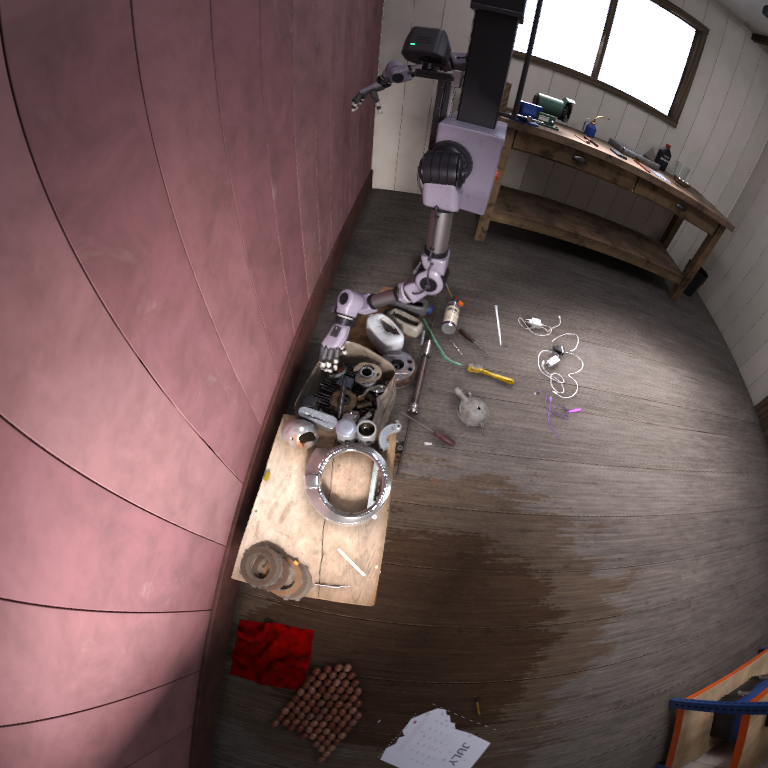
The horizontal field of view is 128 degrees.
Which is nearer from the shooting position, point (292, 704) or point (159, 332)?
point (159, 332)

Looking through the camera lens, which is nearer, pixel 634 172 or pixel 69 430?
pixel 69 430

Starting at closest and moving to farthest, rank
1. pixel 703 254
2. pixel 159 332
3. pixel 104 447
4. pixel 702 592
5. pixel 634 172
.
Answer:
1. pixel 104 447
2. pixel 159 332
3. pixel 702 592
4. pixel 634 172
5. pixel 703 254

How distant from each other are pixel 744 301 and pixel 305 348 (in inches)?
132.74

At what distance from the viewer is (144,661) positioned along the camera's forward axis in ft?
1.30

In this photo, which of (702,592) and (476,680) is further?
(702,592)

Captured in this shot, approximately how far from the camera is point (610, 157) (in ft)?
4.41

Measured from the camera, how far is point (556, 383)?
4.788 feet

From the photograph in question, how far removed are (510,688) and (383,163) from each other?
3092mm

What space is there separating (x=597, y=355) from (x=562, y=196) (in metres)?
1.48

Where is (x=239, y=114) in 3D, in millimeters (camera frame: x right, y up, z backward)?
(-300, 559, -511)

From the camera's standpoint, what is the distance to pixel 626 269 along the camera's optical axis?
85.81 inches

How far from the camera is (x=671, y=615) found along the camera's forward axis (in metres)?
0.84

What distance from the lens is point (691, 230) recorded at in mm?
1983

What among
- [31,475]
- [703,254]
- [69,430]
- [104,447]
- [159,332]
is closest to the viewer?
[31,475]

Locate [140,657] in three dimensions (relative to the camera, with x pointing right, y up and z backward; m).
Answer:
(-0.471, -0.529, -0.389)

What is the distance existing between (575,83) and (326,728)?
349.1 cm

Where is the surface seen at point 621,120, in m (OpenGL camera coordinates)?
(1.709, 1.896, -1.514)

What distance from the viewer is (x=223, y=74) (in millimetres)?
401

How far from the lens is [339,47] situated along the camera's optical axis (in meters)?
0.87

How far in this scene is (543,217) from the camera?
1.93 meters

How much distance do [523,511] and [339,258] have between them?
4.998 feet

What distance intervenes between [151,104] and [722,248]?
3.84 metres
